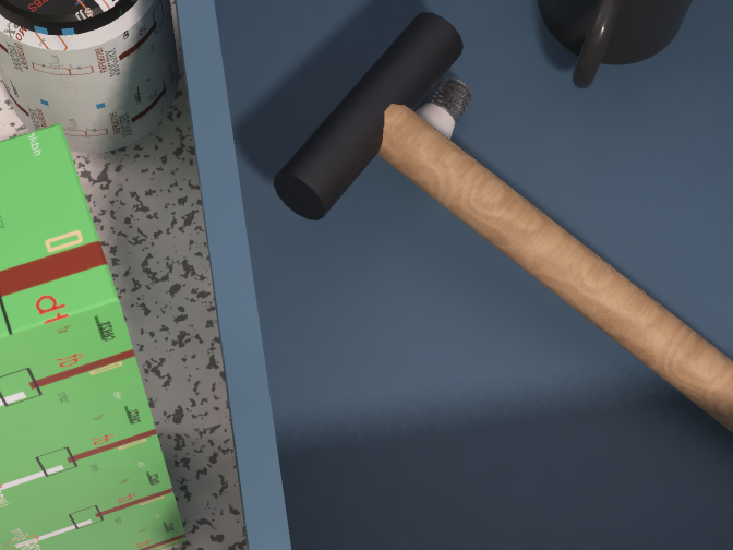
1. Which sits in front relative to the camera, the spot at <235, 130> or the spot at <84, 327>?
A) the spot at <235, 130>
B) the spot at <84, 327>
B
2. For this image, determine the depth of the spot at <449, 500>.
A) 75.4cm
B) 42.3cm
A
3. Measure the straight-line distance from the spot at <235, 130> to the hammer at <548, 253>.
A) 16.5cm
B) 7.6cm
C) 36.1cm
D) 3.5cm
A
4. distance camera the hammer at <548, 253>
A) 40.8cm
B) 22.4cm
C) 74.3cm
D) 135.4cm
C
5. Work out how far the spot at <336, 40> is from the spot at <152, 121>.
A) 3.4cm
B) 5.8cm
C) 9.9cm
C
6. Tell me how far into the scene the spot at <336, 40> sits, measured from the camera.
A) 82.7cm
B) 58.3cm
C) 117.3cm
A
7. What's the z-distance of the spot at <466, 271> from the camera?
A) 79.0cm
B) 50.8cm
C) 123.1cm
A
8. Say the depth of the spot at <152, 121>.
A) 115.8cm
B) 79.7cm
B
